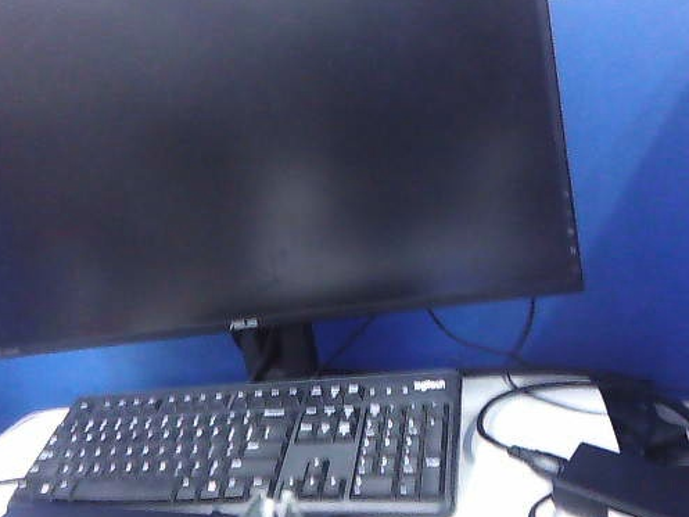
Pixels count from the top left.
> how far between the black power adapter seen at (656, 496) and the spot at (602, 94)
My estimate is 34.7 cm.
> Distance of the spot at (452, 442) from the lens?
I'd say 53.2 cm.
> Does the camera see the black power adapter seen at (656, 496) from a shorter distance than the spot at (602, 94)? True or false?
True.
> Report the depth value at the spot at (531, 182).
Maybe 49.5 cm.
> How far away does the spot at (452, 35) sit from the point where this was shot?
The camera is 47.2 cm from the spot at (452, 35).
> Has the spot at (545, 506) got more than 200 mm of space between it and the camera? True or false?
True.
